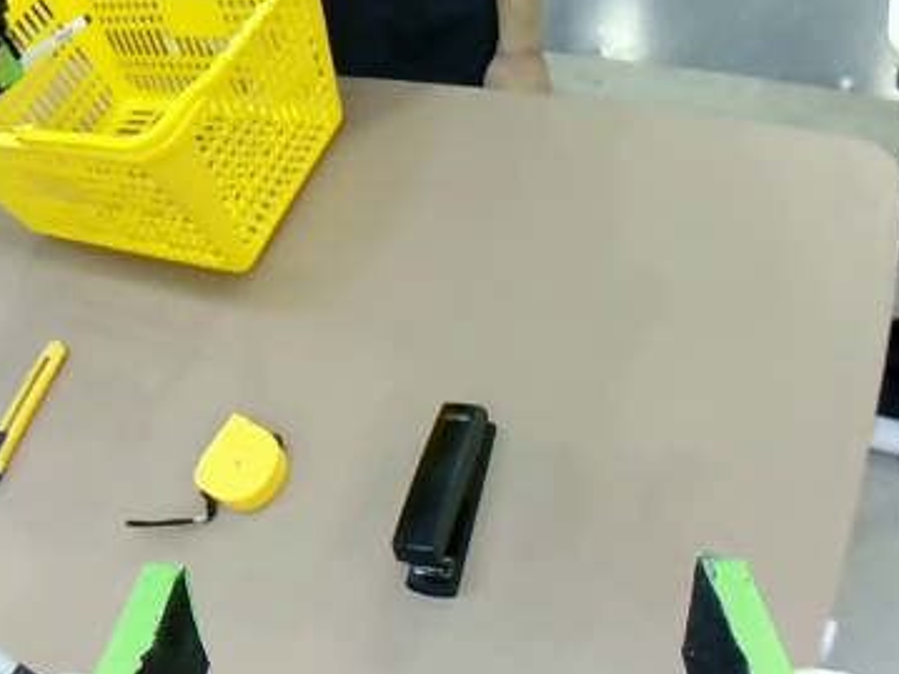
Would the basket near [164, 136] fit inside a box that only just holds the black stapler? no
Which would leave less of the scene visible when the robot holds it up to its camera, the black stapler or the basket near [164, 136]? the basket
